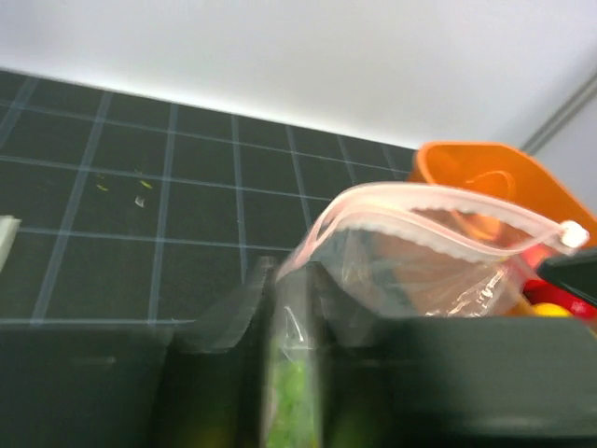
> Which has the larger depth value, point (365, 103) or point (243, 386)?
Point (365, 103).
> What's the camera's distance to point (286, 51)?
~24.4 inches.
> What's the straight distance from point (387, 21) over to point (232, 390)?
~26.5 inches.
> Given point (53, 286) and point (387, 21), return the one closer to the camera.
Point (53, 286).
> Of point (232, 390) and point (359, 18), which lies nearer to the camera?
Point (232, 390).
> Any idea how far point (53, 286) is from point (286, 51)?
~19.4 inches.
